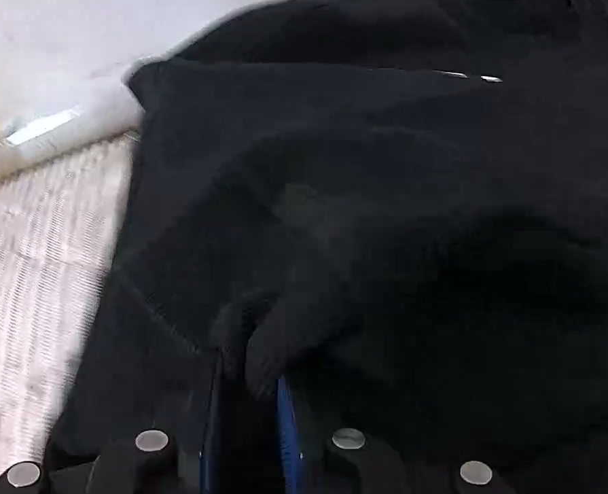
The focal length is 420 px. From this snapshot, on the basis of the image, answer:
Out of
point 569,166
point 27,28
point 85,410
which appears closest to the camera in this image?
point 85,410

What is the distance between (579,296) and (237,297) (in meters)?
0.12

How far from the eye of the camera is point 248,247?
15.0 centimetres

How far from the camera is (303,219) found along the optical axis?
0.15 m

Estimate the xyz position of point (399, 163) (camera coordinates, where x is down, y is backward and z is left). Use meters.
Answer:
(-0.032, -0.156, -0.037)

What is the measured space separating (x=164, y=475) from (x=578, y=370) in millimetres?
125

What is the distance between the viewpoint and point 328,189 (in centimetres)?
15.6

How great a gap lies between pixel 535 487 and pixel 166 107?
0.23 m

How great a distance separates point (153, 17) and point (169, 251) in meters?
0.21

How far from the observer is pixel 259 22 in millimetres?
234

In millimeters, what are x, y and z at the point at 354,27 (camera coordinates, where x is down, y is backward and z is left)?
(-136, -235, -35)

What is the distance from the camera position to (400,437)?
0.11 metres

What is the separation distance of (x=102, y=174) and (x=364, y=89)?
16.5 centimetres

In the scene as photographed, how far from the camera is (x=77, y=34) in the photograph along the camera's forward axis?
24.5 cm

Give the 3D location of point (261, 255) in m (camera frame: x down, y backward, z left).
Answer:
(0.003, -0.148, 0.015)

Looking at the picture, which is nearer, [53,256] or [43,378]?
[43,378]

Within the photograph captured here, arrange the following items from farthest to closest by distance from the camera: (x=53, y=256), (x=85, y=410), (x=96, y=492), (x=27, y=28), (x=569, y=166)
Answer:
(x=27, y=28) → (x=53, y=256) → (x=569, y=166) → (x=85, y=410) → (x=96, y=492)

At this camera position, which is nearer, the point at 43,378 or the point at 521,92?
the point at 43,378

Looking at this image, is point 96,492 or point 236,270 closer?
point 96,492

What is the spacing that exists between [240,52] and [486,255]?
0.18 m

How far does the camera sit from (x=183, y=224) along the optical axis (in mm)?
155

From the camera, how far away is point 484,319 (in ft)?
0.41

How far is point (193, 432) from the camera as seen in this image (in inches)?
3.11
